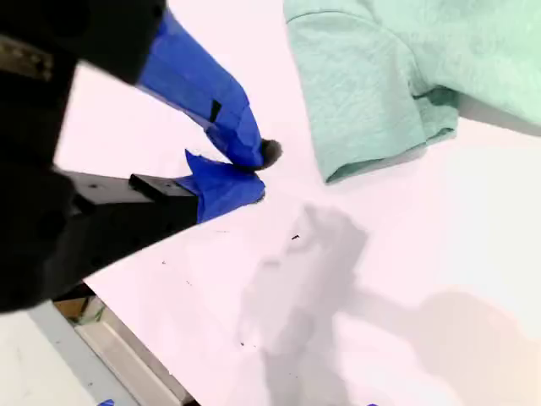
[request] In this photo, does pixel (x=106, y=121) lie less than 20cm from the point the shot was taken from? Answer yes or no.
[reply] No.
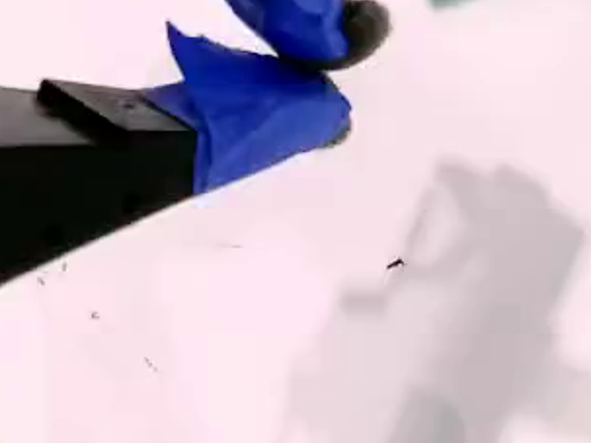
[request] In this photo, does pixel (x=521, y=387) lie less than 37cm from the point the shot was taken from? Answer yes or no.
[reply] Yes.
